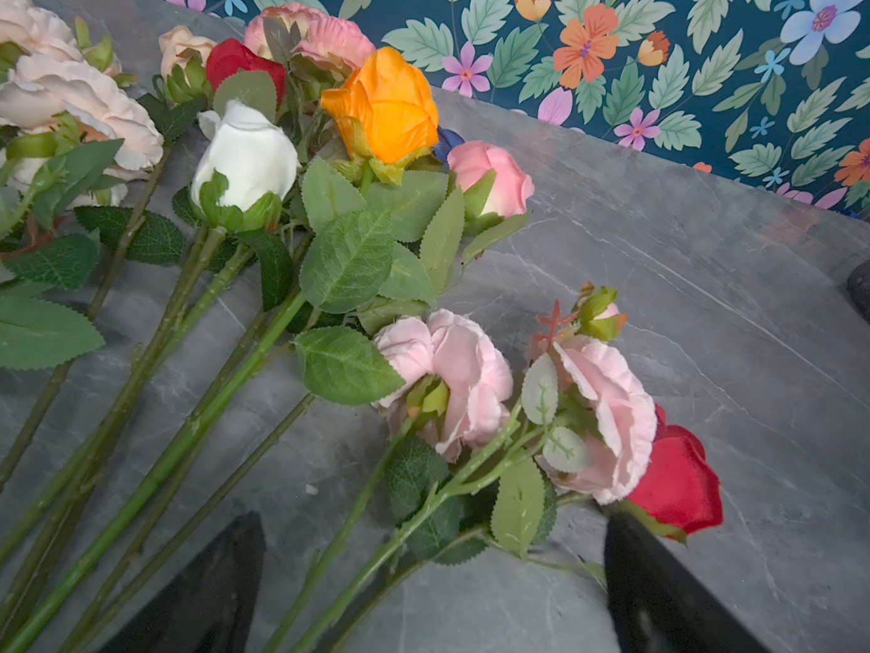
If the camera may only move in a straight line, which of the red rose at [674, 493] or the green stem at [74, 645] is the longer trip to bump? Return JSON.
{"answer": "the red rose"}
As seen from the camera, a string stretched from the gripper to the green stem at [74, 645] would run in which direction, left or right? Return JSON.
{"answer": "left"}
If a sheet slid horizontally across the camera's lens and covered the green stem at [74, 645] before the red rose at [674, 493], which side did it come in from, right or left? Return JSON.
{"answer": "left"}
After a pan to centre the red rose at [674, 493] that goes twice as far as needed, on which side of centre does the red rose at [674, 493] end up, left or right? Return JSON.
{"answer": "left"}
